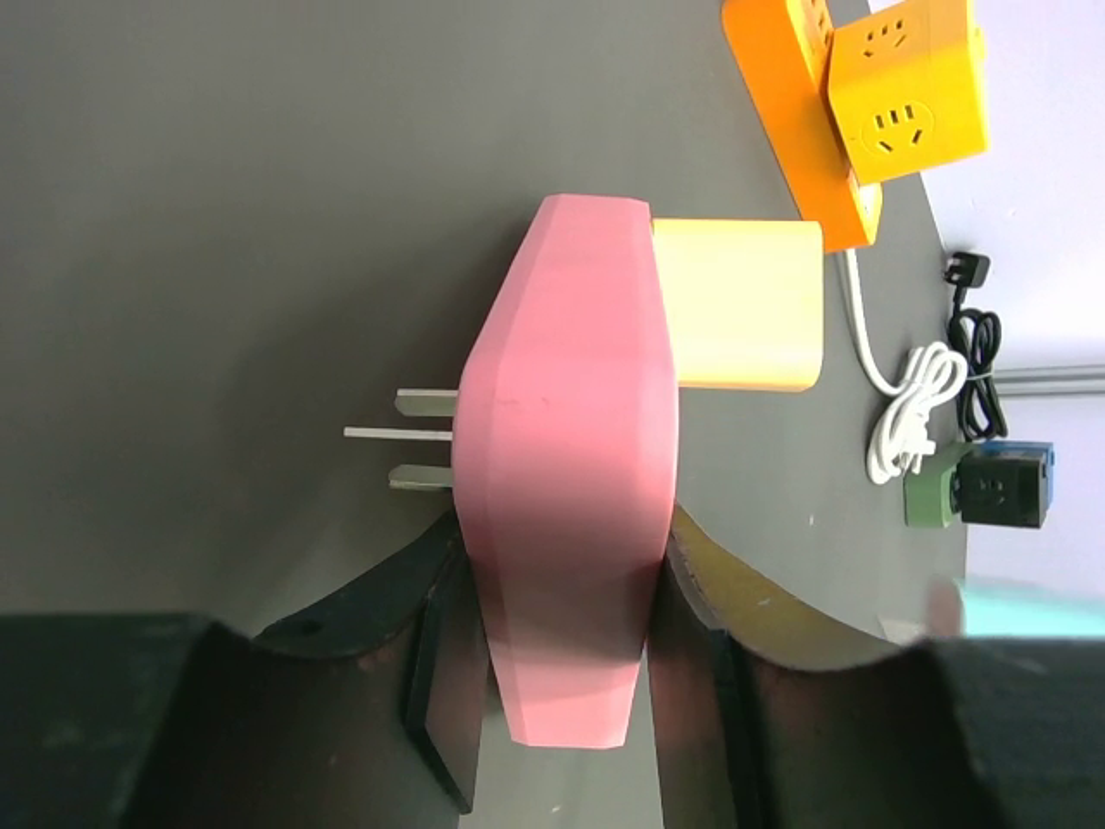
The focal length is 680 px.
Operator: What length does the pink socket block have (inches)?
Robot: At full length, the pink socket block measures close to 5 in.
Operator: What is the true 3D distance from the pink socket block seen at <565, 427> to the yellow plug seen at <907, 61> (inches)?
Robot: The Euclidean distance from the pink socket block seen at <565, 427> to the yellow plug seen at <907, 61> measures 12 in.
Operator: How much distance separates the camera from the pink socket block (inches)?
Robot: The pink socket block lies at roughly 4 in from the camera.
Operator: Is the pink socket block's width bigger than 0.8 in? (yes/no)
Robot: Yes.
